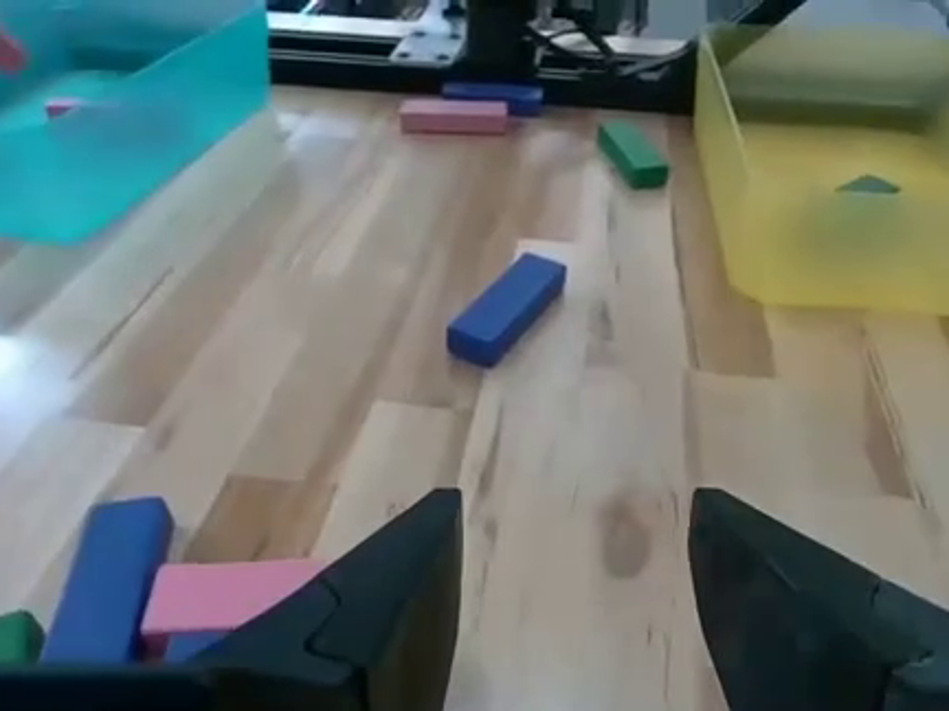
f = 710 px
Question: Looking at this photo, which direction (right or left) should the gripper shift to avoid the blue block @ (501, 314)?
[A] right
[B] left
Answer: [A] right

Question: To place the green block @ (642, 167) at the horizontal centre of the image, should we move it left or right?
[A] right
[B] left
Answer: [B] left

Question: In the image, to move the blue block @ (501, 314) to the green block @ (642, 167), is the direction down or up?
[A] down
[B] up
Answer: [B] up

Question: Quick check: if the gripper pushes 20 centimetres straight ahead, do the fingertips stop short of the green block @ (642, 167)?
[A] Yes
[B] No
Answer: [A] Yes

